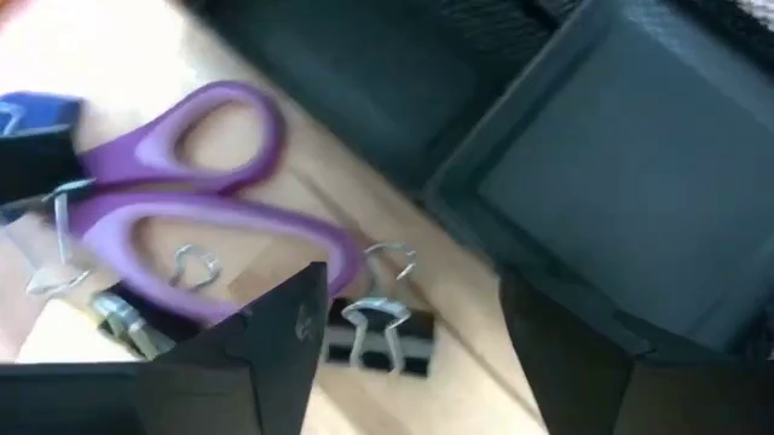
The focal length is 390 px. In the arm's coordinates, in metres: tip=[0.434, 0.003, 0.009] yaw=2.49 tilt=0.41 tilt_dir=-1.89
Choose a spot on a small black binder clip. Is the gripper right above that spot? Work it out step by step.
Small black binder clip: pixel (382, 336)
Where the gripper would land: (425, 275)
Error right in the picture ≈ -0.013 m
Error up in the picture ≈ -0.019 m
Picture right, in the arm's axes = (cos(yaw), sin(yaw)) = (cos(2.49), sin(2.49)) = (-0.795, 0.606)
Picture up, in the arm's axes = (-sin(yaw), cos(yaw)) = (-0.606, -0.795)
Move = error right * picture right + error up * picture up = -0.013 * (-0.795, 0.606) + (-0.019) * (-0.606, -0.795) = (0.022, 0.007) m
Target = tip + move = (0.434, 0.003) + (0.022, 0.007) = (0.456, 0.010) m
Distance to move = sqrt(0.022^2 + 0.007^2) = 0.023 m
Lined up (within 0.02 m)? 0.023 >= 0.02, so no
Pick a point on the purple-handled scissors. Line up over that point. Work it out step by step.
Purple-handled scissors: pixel (182, 212)
Where the gripper would land: (425, 275)
Error right in the picture ≈ -0.079 m
Error up in the picture ≈ 0.021 m
Picture right, in the arm's axes = (cos(yaw), sin(yaw)) = (cos(2.49), sin(2.49)) = (-0.795, 0.606)
Picture up, in the arm's axes = (-sin(yaw), cos(yaw)) = (-0.606, -0.795)
Move = error right * picture right + error up * picture up = -0.079 * (-0.795, 0.606) + 0.021 * (-0.606, -0.795) = (0.050, -0.065) m
Target = tip + move = (0.434, 0.003) + (0.050, -0.065) = (0.484, -0.062) m
Distance to move = sqrt(0.050^2 + (-0.065)^2) = 0.082 m
Lined up before moving (within 0.02 m)? 0.082 >= 0.02, so no
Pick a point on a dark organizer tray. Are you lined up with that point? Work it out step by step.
Dark organizer tray: pixel (604, 181)
Where the gripper would land: (425, 275)
Error right in the picture ≈ 0.055 m
Error up in the picture ≈ 0.030 m
Picture right, in the arm's axes = (cos(yaw), sin(yaw)) = (cos(2.49), sin(2.49)) = (-0.795, 0.606)
Picture up, in the arm's axes = (-sin(yaw), cos(yaw)) = (-0.606, -0.795)
Move = error right * picture right + error up * picture up = 0.055 * (-0.795, 0.606) + 0.030 * (-0.606, -0.795) = (-0.062, 0.009) m
Target = tip + move = (0.434, 0.003) + (-0.062, 0.009) = (0.372, 0.012) m
Distance to move = sqrt((-0.062)^2 + 0.009^2) = 0.063 m
Lined up (within 0.02 m)? 0.063 >= 0.02, so no
